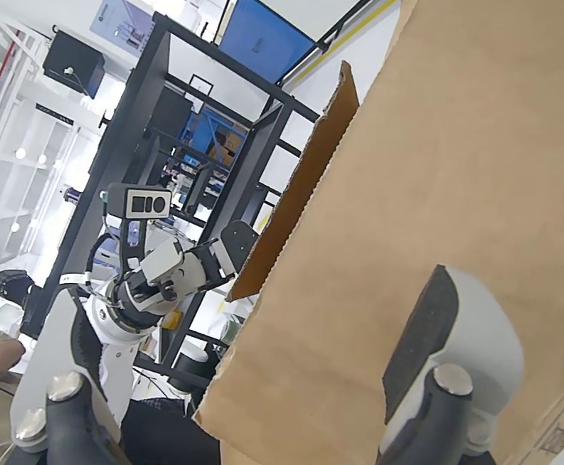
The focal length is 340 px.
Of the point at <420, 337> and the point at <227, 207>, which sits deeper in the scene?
the point at <227, 207>
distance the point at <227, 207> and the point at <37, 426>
about 99.8 centimetres
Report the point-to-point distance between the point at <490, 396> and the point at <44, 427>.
about 9.5 centimetres
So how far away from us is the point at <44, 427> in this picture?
about 6.7 centimetres
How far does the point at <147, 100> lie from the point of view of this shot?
about 93.4 centimetres
